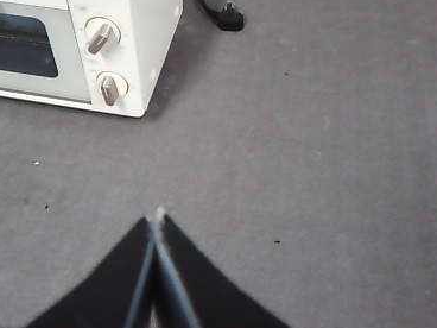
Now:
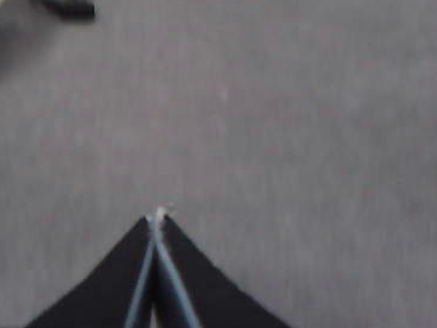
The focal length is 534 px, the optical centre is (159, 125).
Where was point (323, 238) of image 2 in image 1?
[363, 248]
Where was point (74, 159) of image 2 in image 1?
[224, 170]
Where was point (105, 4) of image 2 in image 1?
[253, 4]
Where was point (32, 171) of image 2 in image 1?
[200, 177]
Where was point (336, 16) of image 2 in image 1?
out of view
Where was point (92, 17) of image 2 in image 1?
[241, 24]
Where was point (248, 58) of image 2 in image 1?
[355, 81]
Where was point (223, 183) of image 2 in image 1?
[312, 200]
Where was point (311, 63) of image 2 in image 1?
[404, 90]
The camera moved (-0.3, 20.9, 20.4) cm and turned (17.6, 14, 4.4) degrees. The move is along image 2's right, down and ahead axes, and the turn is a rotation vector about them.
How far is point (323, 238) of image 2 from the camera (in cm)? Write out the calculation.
Same point in image 1: (363, 248)
Lens distortion: small
Corrected for the turn = (363, 248) rotated by (-17.6, -14, -4.4) degrees = (254, 412)
Disparity in y = 412 - 238 = 174 px
Pixels from centre = 412 - 125 = 287 px
Depth = (focal length · move down - pixels from centre · move ahead) / disparity = (534 · 20.9 - 287 · 20.4) / 174 = (11160.6 - 5854.8) / 174 = 5305.8 / 174 = 30.5 cm
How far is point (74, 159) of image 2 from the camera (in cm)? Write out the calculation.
Same point in image 1: (224, 170)
Lens distortion: small
Corrected for the turn = (224, 170) rotated by (-17.6, -14, -4.4) degrees = (102, 345)
Disparity in y = 345 - 159 = 186 px
Pixels from centre = 345 - 125 = 220 px
Depth = (focal length · move down - pixels from centre · move ahead) / disparity = (534 · 20.9 - 220 · 20.4) / 186 = (11160.6 - 4488) / 186 = 6672.6 / 186 = 35.9 cm
